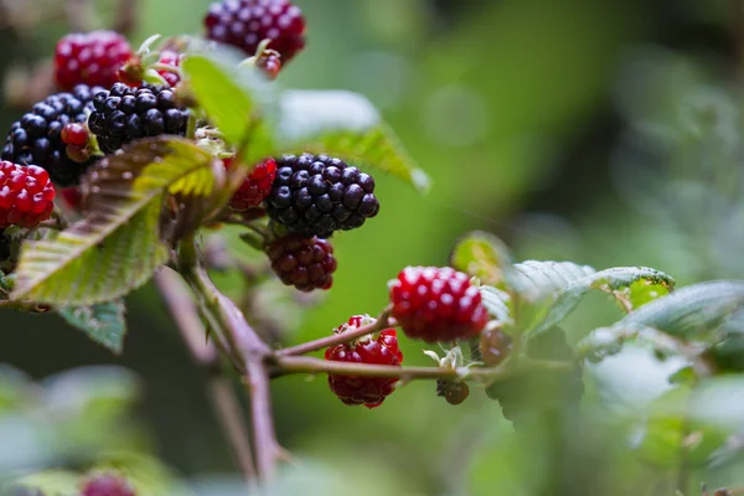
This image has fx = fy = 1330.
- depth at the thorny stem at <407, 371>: 24.3 centimeters
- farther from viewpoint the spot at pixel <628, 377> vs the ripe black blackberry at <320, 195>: The spot at pixel <628, 377>
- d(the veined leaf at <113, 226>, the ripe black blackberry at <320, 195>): 4.7 centimeters
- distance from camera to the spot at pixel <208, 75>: 22.3 centimeters
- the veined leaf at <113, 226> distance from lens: 24.0 centimeters
